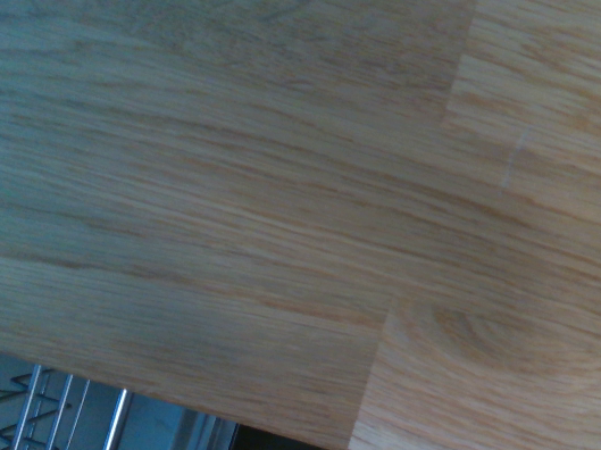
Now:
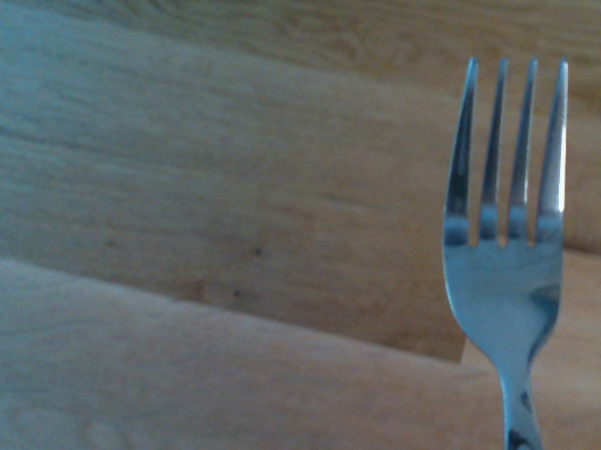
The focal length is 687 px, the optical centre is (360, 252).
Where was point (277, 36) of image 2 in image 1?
out of view
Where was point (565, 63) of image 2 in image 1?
out of view
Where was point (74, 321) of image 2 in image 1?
out of view
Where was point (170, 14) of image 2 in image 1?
out of view
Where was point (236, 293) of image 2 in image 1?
out of view
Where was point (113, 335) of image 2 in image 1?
out of view
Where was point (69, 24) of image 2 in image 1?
out of view
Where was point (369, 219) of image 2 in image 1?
out of view
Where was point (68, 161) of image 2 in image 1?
out of view
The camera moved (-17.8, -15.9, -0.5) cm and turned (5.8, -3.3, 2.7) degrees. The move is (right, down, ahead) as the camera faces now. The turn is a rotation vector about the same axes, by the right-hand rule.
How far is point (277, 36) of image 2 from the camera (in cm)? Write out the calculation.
Same point in image 1: out of view, so can't triangulate
Depth ≈ 26.2 cm
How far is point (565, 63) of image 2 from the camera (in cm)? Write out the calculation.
Same point in image 1: out of view, so can't triangulate
Depth ≈ 25.1 cm
